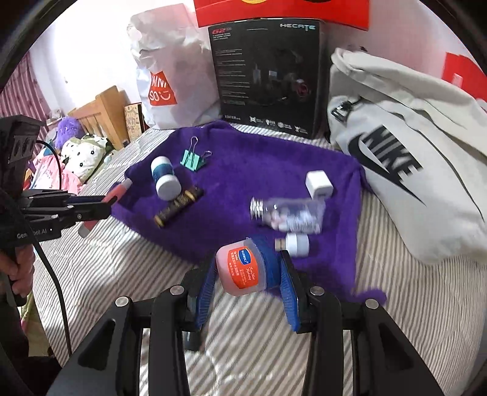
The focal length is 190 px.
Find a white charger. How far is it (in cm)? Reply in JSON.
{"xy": [320, 187], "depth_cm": 21.9}
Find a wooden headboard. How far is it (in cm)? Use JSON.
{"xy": [102, 117], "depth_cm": 68.1}
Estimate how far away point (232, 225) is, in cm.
22.4
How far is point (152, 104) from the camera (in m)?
0.342
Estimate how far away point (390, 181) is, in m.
0.181
